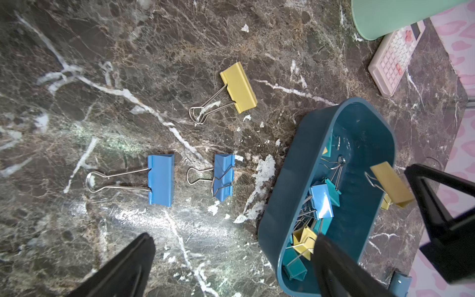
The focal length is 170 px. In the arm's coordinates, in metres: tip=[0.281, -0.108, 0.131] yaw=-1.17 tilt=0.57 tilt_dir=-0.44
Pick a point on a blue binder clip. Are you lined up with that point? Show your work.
Blue binder clip: at (160, 167)
Going straight down, the gripper lands at: (189, 184)
Gap right in the image ≈ -0.032 m
Gap up in the image ≈ 0.024 m
Image right, in the arm's axes = (cos(yaw), sin(yaw)) = (cos(-1.17), sin(-1.17)) = (0.390, -0.921)
Image up, in the arm's axes = (-sin(yaw), cos(yaw)) = (0.921, 0.390)
Move = gap right * image right + gap up * image up = -0.032 * (0.390, -0.921) + 0.024 * (0.921, 0.390) = (0.010, 0.039) m
Target = tip + move = (0.281, -0.108) + (0.010, 0.039) = (0.291, -0.069) m
Length of the move = sqrt(0.010^2 + 0.039^2) = 0.040 m
Lined up (within 0.02 m)? 0.040 >= 0.02, so no
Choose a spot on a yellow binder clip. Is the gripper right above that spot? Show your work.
Yellow binder clip: at (233, 76)
Going straight down, the gripper lands at: (189, 184)
Gap right in the image ≈ 0.049 m
Gap up in the image ≈ 0.117 m
Image right, in the arm's axes = (cos(yaw), sin(yaw)) = (cos(-1.17), sin(-1.17)) = (0.390, -0.921)
Image up, in the arm's axes = (-sin(yaw), cos(yaw)) = (0.921, 0.390)
Move = gap right * image right + gap up * image up = 0.049 * (0.390, -0.921) + 0.117 * (0.921, 0.390) = (0.127, 0.001) m
Target = tip + move = (0.281, -0.108) + (0.127, 0.001) = (0.408, -0.107) m
Length of the move = sqrt(0.127^2 + 0.001^2) = 0.127 m
Lined up (within 0.02 m)? 0.127 >= 0.02, so no
